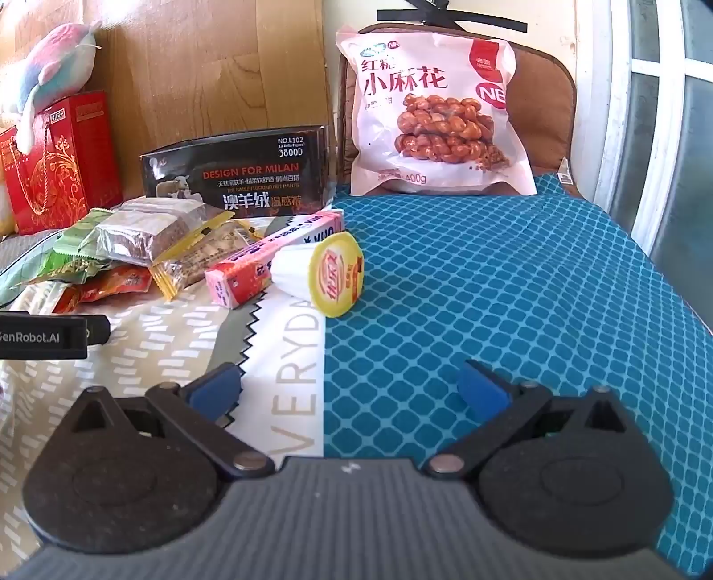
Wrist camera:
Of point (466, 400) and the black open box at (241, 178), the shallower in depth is point (466, 400).
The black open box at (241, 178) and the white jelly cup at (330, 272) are 7.6 inches apart.
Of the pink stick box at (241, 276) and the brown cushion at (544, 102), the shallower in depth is the pink stick box.
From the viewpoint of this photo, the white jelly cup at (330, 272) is 6.5 inches away.
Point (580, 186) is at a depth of 17.7 inches.
